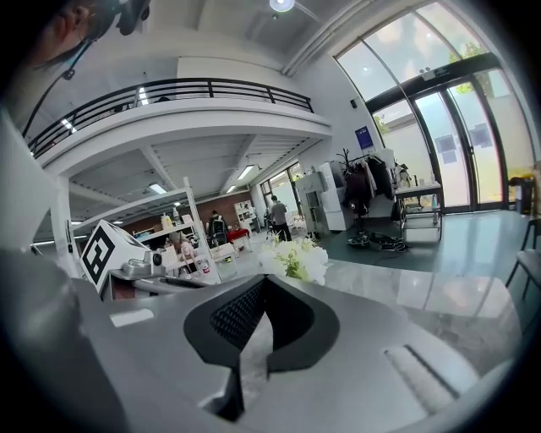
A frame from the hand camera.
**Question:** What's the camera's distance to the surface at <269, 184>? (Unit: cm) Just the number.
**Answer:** 480.2

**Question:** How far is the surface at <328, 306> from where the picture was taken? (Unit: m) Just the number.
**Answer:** 0.064

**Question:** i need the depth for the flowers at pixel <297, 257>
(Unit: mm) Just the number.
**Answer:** 215

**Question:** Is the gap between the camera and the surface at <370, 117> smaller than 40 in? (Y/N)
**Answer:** N

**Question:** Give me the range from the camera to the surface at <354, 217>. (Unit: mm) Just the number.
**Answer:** 2865

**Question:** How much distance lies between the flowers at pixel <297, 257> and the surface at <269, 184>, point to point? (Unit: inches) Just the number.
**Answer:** 186.2

